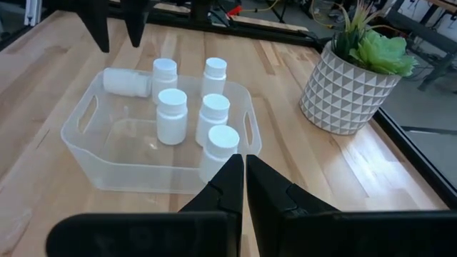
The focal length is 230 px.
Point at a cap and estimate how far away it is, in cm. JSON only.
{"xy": [216, 103], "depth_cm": 29.9}
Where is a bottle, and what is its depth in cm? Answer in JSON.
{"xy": [172, 106], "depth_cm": 28.2}
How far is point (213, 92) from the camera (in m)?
0.405
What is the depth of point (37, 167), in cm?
26.8
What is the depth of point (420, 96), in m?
2.675
